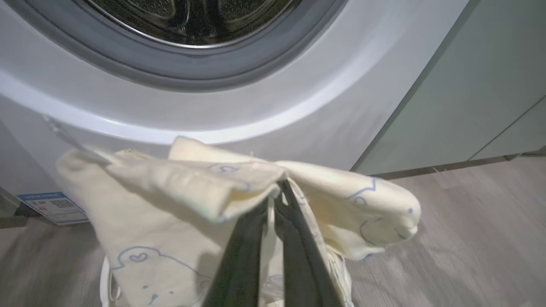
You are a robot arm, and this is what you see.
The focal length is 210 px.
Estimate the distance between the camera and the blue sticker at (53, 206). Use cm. Approximately 34.8 cm.
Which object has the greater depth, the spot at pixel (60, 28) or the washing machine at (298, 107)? Looks like the washing machine at (298, 107).
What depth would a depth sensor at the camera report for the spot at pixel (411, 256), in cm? Roughly 47.5 cm.
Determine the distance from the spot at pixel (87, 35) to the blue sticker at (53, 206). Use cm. Looks like 32.7 cm.
